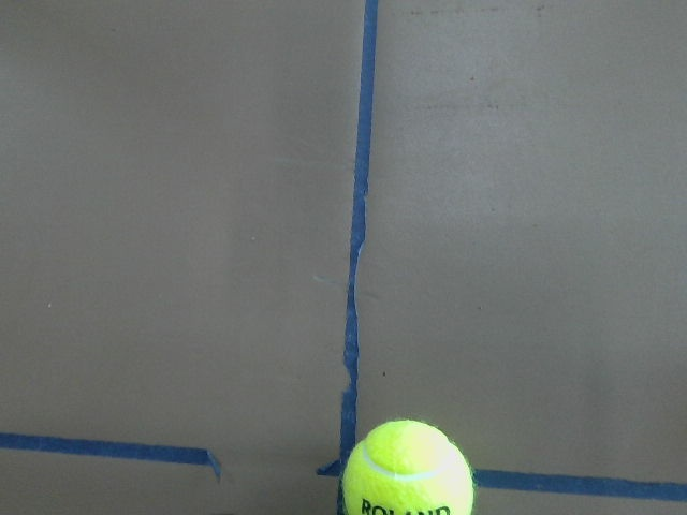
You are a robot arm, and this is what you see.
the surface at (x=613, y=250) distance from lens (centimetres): 32.1
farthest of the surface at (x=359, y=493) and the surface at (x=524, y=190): surface at (x=524, y=190)
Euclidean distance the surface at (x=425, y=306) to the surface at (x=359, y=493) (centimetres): 12.4
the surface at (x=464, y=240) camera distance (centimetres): 33.5
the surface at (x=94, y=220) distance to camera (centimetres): 37.5
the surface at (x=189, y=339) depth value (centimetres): 34.4
